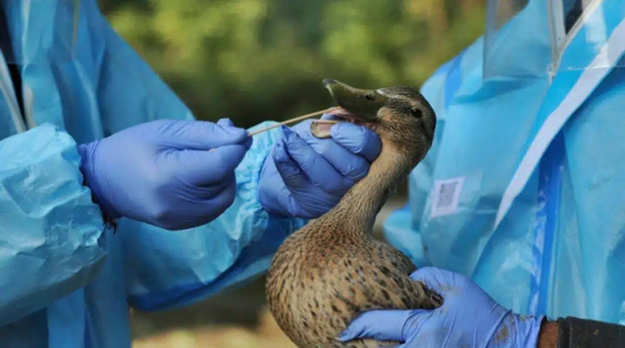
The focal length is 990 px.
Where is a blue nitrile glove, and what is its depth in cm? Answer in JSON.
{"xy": [165, 171], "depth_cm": 95.9}
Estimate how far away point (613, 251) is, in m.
0.991
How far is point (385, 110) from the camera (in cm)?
99.9
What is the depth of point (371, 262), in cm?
92.9
